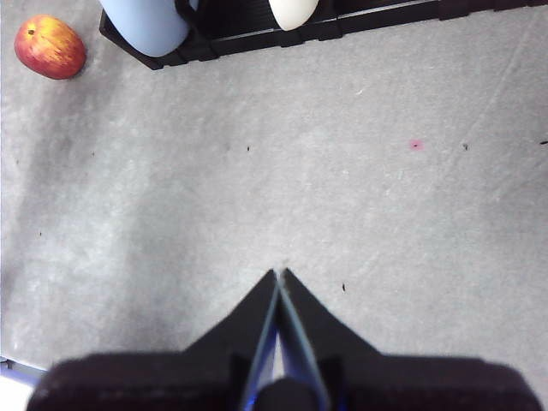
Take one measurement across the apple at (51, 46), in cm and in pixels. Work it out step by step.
Real size ≈ 6.9 cm
Edges: (35, 71), (66, 24)
Apparent size = √((66 - 35)² + (71 - 24)²) = 56 px
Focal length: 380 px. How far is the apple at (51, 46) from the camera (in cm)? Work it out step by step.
Depth = focal length × real size / apparent size = 380 × 6.9 / 56 = 46.8 cm
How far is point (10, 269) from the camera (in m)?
0.501
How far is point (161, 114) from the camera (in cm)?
44.8
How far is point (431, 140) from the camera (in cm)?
32.4
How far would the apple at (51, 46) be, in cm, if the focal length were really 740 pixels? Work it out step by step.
Depth = focal length × real size / apparent size = 740 × 6.9 / 56 = 91.2 cm
